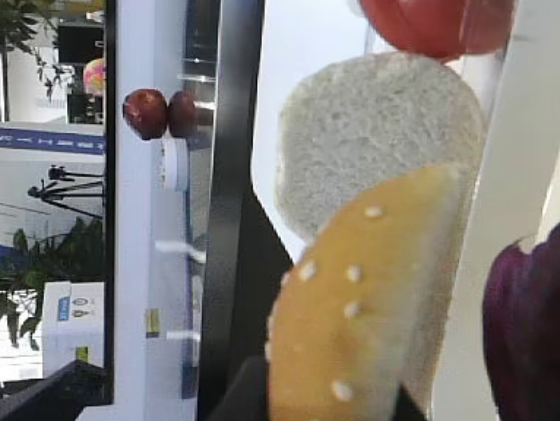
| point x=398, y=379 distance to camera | 9 cm |
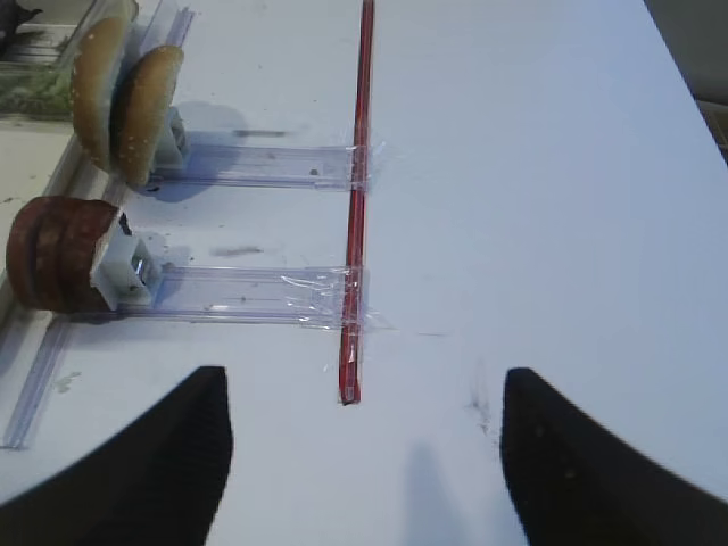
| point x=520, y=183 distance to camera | 40 cm |
